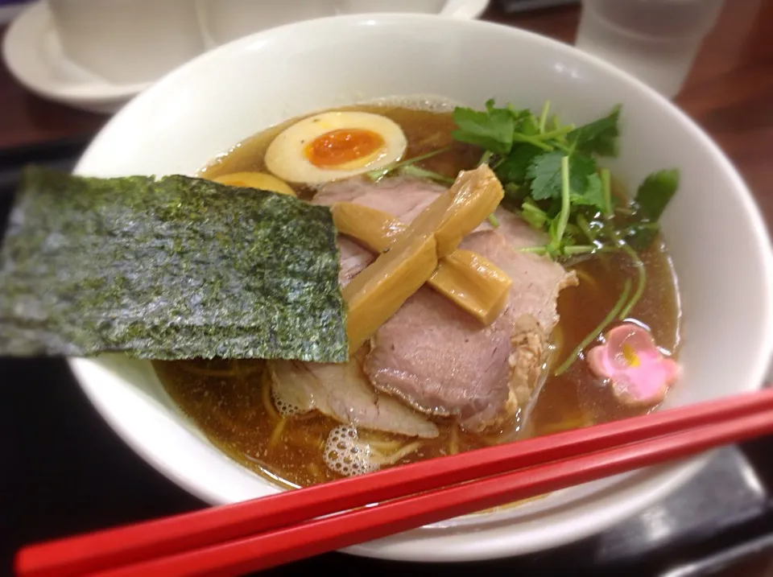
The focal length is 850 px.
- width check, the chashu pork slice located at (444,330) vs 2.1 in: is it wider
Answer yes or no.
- Yes.
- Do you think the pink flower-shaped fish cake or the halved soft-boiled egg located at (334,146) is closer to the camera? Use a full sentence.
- Measured from the camera, the closer of the pink flower-shaped fish cake and the halved soft-boiled egg located at (334,146) is the pink flower-shaped fish cake.
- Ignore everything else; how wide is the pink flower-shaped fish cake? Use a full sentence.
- From the image, the width of the pink flower-shaped fish cake is estimated at 1 in.
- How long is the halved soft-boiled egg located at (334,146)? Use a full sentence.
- Tip to tip, the halved soft-boiled egg located at (334,146) measures about 2 in.
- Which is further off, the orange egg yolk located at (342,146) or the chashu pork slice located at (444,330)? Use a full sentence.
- Between the orange egg yolk located at (342,146) and the chashu pork slice located at (444,330), the object deeper in the scene is the orange egg yolk.
